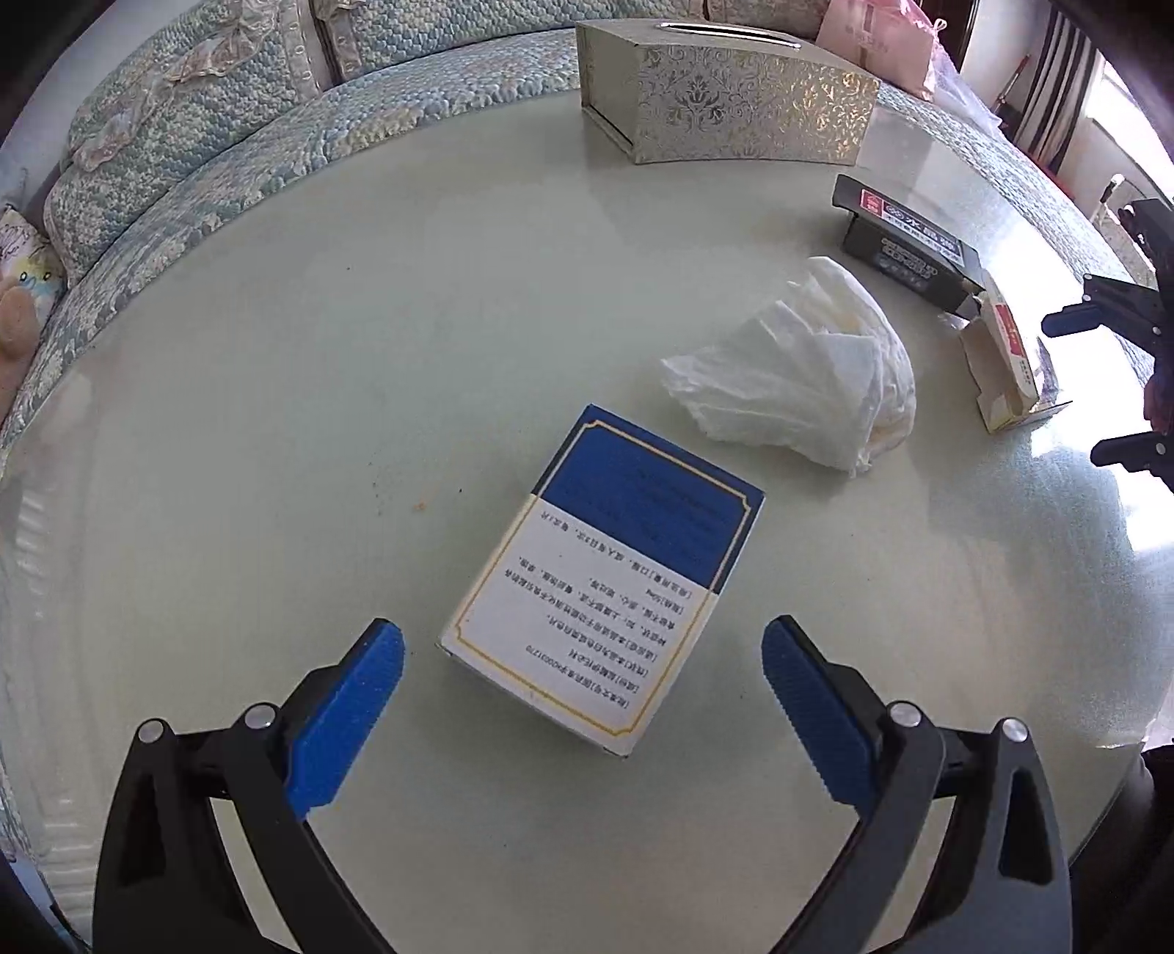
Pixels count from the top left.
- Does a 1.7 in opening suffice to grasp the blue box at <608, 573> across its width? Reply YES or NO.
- NO
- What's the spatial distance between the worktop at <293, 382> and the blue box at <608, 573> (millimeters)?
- 172 mm
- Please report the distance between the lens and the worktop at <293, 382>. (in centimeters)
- 17.7 cm
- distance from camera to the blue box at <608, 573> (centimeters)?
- 11.8 cm
